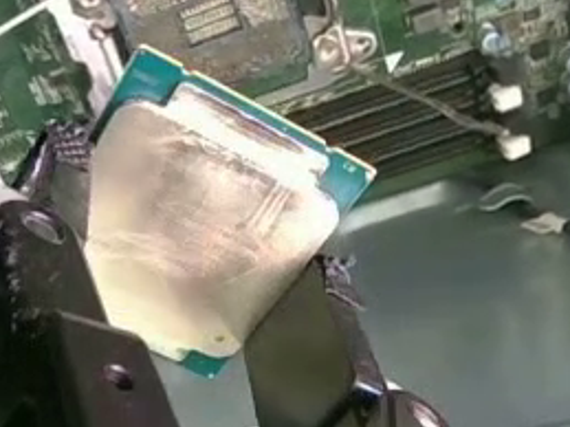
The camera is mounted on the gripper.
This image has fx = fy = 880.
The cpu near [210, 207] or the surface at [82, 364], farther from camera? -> The cpu near [210, 207]
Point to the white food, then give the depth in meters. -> Not in the image
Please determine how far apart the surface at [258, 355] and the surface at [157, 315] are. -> 0.019 metres
